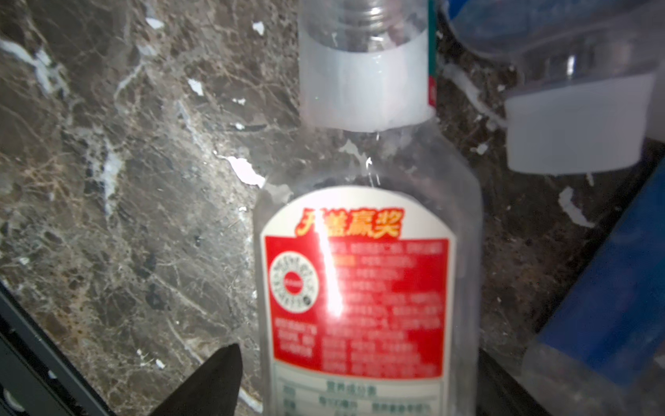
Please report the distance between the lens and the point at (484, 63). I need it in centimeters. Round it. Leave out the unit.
10

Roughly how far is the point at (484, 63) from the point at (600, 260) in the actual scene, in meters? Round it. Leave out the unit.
0.09

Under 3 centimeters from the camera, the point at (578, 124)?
No

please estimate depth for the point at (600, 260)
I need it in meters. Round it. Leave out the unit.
0.10

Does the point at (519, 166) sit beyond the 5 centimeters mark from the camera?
Yes

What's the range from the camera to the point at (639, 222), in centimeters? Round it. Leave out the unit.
10

